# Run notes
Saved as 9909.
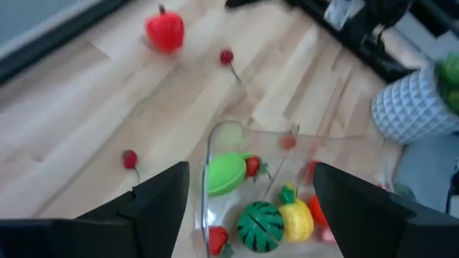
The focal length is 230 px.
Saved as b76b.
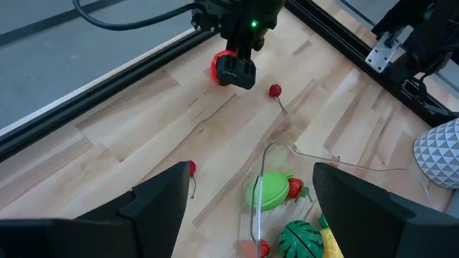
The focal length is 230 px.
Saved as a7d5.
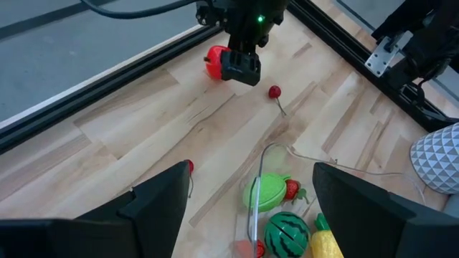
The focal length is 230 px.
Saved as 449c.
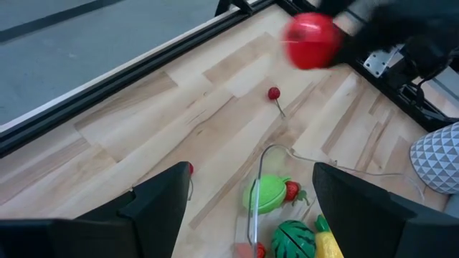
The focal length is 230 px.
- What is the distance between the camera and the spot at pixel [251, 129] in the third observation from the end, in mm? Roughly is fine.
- 418 millimetres
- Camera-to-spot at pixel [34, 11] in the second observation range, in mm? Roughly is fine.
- 1375 millimetres
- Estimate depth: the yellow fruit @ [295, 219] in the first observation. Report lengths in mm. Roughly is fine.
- 314 millimetres
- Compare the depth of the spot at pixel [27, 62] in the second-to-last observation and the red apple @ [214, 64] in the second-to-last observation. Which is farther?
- the spot at pixel [27, 62] in the second-to-last observation
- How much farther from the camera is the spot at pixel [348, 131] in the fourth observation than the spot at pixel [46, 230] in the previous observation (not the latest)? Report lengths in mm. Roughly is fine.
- 457 millimetres
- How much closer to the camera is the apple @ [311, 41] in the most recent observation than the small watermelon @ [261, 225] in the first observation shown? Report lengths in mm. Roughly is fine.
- 49 millimetres
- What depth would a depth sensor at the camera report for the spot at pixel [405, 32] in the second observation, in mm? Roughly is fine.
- 664 millimetres
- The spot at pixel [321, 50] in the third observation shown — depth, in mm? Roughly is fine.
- 583 millimetres
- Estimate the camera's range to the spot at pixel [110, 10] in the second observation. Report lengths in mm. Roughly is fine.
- 1537 millimetres
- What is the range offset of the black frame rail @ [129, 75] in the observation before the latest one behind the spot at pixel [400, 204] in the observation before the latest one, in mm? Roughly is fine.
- 314 millimetres
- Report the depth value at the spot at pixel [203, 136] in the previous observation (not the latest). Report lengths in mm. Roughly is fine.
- 386 millimetres
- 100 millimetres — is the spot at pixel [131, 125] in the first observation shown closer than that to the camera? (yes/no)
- no
